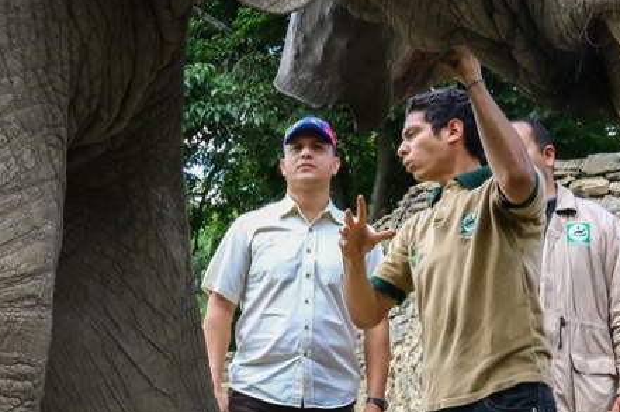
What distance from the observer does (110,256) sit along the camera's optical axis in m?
3.25

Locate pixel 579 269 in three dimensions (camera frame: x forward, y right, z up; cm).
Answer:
(562, 108, -25)

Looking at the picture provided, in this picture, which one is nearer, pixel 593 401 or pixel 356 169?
pixel 593 401

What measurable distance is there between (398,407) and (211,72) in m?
6.53

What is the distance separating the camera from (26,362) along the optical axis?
7.53 ft

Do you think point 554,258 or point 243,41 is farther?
point 243,41

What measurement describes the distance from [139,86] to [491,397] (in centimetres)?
207

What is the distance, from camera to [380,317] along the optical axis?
5.27 m

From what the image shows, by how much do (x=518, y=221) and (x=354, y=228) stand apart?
1.73 ft

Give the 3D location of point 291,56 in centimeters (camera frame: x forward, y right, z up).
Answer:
(350, -5, 37)

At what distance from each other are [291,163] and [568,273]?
130cm

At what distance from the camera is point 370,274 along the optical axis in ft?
18.6

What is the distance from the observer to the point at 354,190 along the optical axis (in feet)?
73.5

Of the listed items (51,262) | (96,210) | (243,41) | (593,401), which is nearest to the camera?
(51,262)

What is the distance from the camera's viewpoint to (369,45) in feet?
11.1

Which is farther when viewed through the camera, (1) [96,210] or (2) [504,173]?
(2) [504,173]

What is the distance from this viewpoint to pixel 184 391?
3.31 metres

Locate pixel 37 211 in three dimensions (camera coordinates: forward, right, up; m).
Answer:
(2.31, -0.44, -0.01)

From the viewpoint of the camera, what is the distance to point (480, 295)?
457 centimetres

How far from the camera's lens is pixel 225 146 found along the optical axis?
776 inches

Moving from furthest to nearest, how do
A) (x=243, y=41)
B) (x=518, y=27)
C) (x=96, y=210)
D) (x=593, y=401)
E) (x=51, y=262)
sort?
(x=243, y=41), (x=593, y=401), (x=96, y=210), (x=518, y=27), (x=51, y=262)

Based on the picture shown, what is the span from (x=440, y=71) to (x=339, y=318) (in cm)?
277

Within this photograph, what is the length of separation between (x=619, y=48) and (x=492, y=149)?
1573 mm
